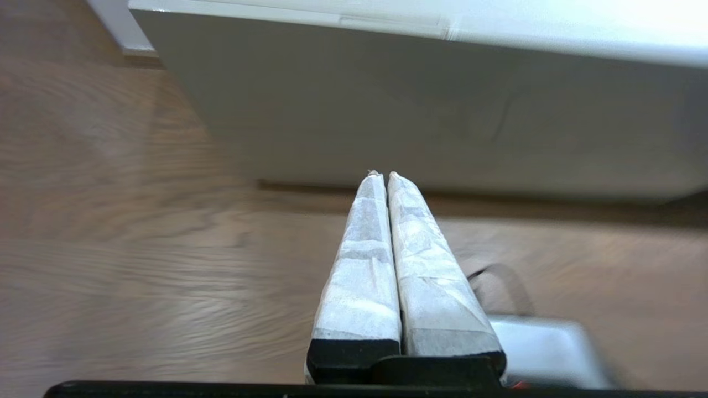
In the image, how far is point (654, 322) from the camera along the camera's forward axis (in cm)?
88.2

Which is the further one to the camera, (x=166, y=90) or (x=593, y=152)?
(x=166, y=90)

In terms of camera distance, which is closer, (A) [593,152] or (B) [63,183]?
(A) [593,152]

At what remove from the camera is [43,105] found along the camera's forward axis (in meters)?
1.000

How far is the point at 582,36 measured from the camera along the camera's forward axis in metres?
0.400

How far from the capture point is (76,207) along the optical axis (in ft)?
3.046

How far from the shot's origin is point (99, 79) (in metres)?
1.031

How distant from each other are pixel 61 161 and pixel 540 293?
50.74 inches

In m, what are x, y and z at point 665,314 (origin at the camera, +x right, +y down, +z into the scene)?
(0.778, 0.276, 0.888)

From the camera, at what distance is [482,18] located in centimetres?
40.3

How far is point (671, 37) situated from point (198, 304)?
38.00 inches

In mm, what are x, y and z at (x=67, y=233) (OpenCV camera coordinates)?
(-722, 75, 907)

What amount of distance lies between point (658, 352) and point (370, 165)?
838 millimetres

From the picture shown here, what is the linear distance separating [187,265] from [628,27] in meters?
0.938

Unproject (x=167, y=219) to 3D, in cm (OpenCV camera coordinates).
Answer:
(-47.6, 3.9, 92.1)

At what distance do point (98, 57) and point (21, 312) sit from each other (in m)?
0.717

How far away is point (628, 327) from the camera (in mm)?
876

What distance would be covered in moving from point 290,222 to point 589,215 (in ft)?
2.583

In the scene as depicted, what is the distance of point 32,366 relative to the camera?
0.822 metres

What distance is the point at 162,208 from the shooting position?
36.53 inches

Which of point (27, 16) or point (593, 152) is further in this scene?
point (27, 16)
